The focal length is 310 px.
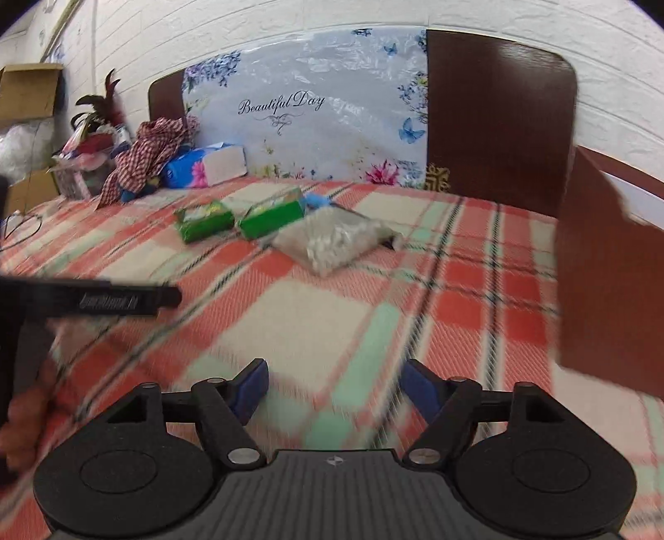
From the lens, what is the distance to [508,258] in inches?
9.90

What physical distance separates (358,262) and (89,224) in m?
0.486

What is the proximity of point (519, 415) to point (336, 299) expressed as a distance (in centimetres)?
16.0

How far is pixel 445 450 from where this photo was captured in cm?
5.8

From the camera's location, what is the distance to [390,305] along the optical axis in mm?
208

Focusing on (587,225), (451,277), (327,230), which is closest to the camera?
(587,225)

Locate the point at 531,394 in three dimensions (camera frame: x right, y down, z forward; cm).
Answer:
(6.0, 3.1, 7.7)

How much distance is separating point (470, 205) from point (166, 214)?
0.411 meters

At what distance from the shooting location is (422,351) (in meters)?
0.173

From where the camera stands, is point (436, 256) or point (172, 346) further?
point (436, 256)

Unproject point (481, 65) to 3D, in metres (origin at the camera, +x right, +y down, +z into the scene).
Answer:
(0.191, -0.297, 0.291)

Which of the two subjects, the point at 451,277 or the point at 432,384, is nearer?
the point at 432,384

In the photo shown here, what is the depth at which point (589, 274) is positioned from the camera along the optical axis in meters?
0.137

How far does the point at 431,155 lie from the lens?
0.391 metres

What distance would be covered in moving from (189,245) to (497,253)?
1.009 feet

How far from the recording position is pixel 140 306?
160mm

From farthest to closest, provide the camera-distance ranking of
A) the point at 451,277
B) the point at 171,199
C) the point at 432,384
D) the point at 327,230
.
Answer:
the point at 171,199 > the point at 327,230 > the point at 451,277 > the point at 432,384

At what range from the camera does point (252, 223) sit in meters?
0.282

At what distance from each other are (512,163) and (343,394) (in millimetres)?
380

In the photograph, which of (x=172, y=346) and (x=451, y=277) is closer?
(x=172, y=346)

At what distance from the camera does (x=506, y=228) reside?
0.297 meters

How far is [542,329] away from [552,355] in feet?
0.081

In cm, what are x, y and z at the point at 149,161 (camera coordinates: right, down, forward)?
(-34.1, -23.7, 44.9)
